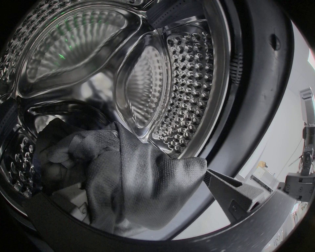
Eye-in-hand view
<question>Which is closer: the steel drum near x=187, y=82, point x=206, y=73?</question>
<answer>Point x=206, y=73.</answer>
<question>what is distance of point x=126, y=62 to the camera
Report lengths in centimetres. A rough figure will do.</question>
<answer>17 cm.</answer>
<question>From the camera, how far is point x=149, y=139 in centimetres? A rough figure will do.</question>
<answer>36 cm.</answer>
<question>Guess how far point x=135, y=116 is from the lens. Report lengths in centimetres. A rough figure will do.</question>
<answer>29 cm.</answer>
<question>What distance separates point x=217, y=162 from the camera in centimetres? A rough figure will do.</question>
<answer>11 cm.</answer>
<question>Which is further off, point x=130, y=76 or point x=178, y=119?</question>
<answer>Point x=178, y=119.</answer>
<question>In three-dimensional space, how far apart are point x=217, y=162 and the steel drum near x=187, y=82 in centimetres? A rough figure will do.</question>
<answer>23 cm.</answer>
